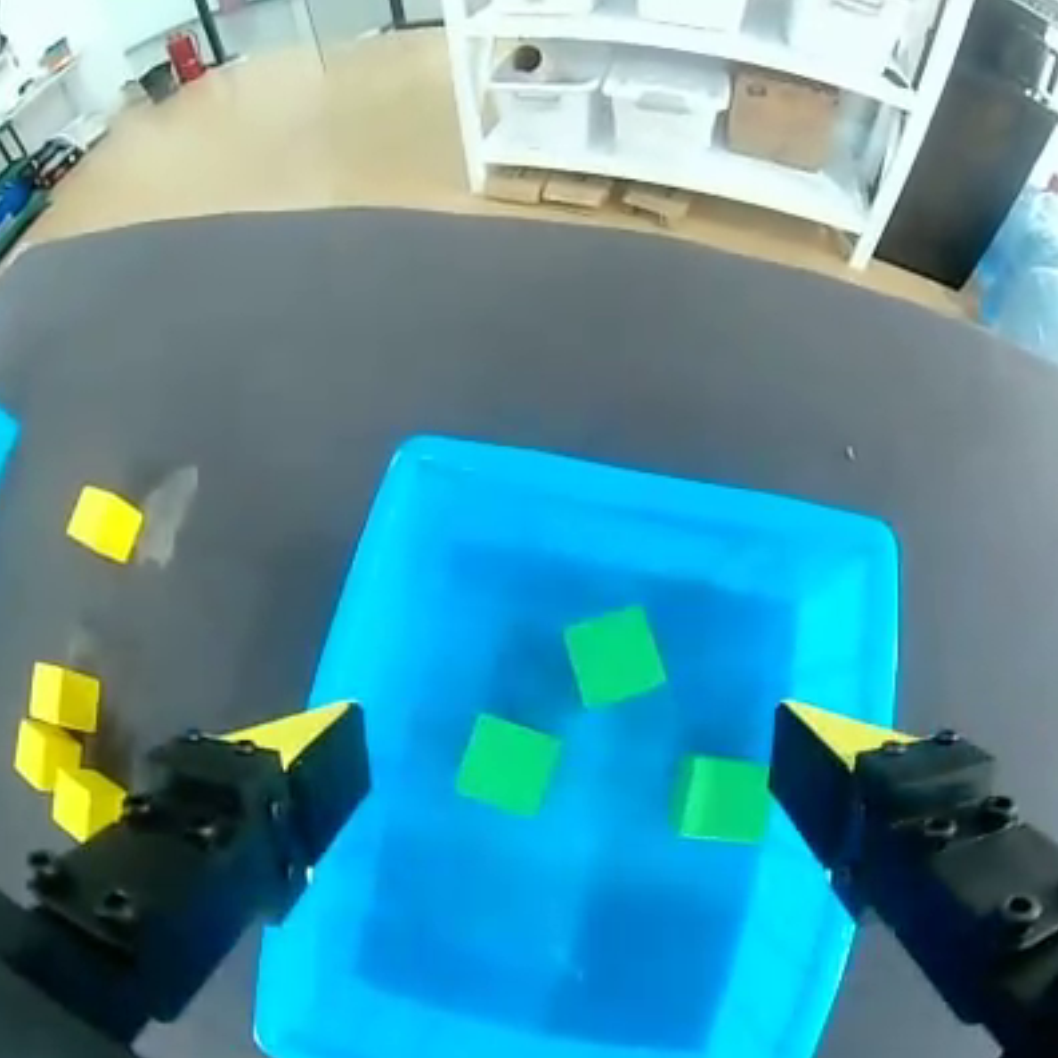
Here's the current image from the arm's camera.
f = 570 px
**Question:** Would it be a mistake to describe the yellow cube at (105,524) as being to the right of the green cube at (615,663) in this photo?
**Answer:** yes

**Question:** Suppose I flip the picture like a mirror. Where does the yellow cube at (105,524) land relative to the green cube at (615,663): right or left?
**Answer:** right

